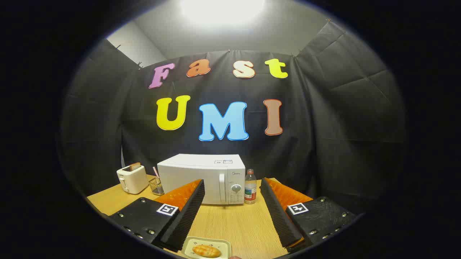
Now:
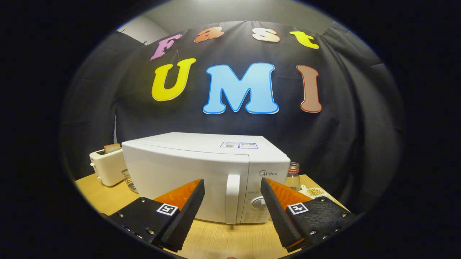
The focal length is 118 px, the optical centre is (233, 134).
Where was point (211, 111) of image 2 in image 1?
[204, 139]
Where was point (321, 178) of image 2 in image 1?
[289, 180]
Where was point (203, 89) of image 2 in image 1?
[198, 122]
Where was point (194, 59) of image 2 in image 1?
[189, 97]
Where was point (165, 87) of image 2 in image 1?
[168, 119]
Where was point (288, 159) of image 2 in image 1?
[244, 167]
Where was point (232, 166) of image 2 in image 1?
[221, 171]
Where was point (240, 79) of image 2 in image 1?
[222, 116]
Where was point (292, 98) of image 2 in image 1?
[259, 126]
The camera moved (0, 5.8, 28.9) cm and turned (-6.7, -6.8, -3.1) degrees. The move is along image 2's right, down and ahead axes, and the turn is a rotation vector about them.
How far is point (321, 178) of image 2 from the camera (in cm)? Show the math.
In image 1: (289, 180)
Lens distortion: too large to triangulate
Depth ≈ 50.2 cm
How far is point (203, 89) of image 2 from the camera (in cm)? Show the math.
In image 1: (198, 122)
Lens distortion: too large to triangulate
Depth ≈ 54.2 cm
